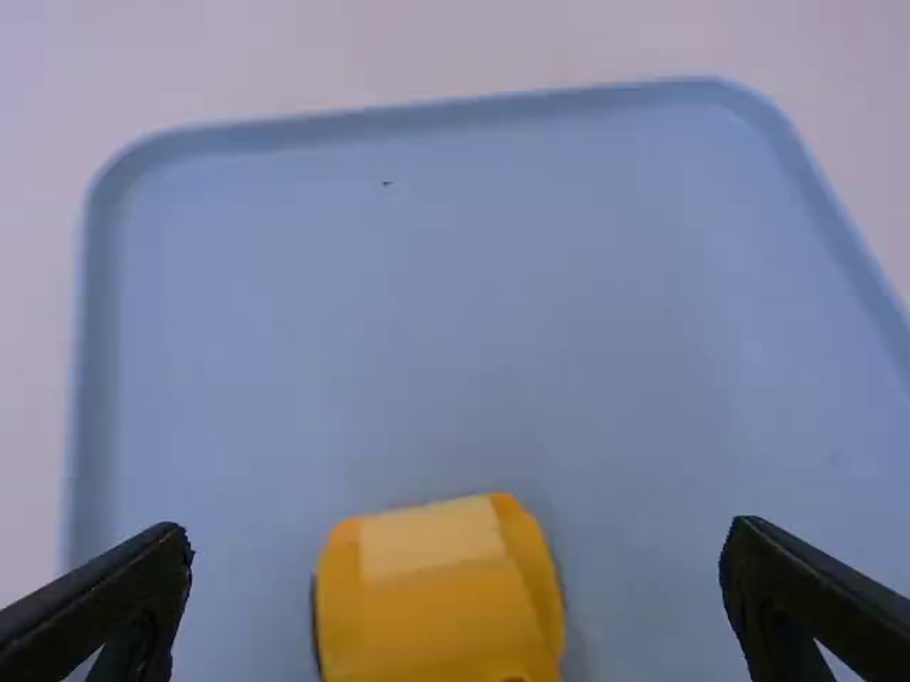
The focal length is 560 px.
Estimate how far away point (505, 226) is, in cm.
21.3
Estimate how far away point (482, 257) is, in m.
0.21
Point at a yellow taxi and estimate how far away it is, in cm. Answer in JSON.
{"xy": [442, 611], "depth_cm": 12.7}
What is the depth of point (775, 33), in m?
0.28
